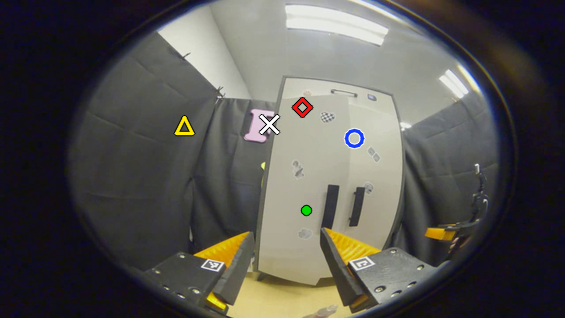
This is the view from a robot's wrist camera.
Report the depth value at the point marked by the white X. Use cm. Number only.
115.1

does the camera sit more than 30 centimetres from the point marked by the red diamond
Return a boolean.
True

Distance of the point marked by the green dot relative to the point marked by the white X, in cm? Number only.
90.7

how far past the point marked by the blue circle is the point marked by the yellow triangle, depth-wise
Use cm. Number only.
34.6

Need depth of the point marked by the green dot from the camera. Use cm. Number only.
44.5

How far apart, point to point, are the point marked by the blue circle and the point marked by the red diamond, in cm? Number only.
24.0

